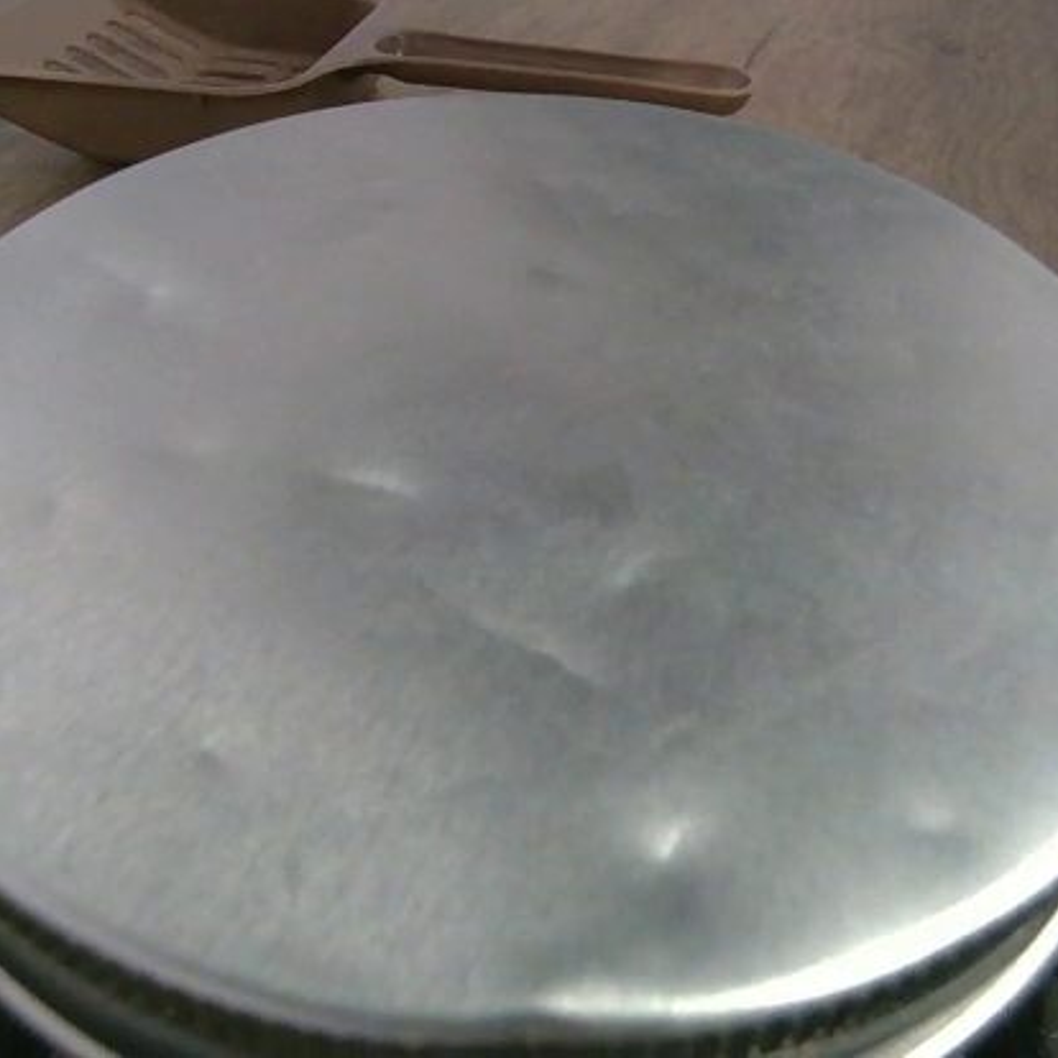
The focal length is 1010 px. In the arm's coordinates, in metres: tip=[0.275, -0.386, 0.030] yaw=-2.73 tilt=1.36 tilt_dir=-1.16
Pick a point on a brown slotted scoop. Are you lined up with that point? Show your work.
Brown slotted scoop: pixel (215, 34)
Where the gripper would land if lowered vertically: (502, 818)
Offset right in the picture ~ -0.085 m
Offset up in the picture ~ 0.258 m
Picture right, in the arm's axes = (cos(yaw), sin(yaw)) = (cos(-2.73), sin(-2.73)) = (-0.916, -0.400)
Picture up, in the arm's axes = (-sin(yaw), cos(yaw)) = (0.400, -0.916)
Move = offset right * picture right + offset up * picture up = -0.085 * (-0.916, -0.400) + 0.258 * (0.400, -0.916) = (0.181, -0.202) m
Target = tip + move = (0.275, -0.386) + (0.181, -0.202) = (0.456, -0.588) m
Length of the move = sqrt(0.181**2 + (-0.202)**2) = 0.271 m
Lined up (within 0.02 m)? 0.271 >= 0.02, so no
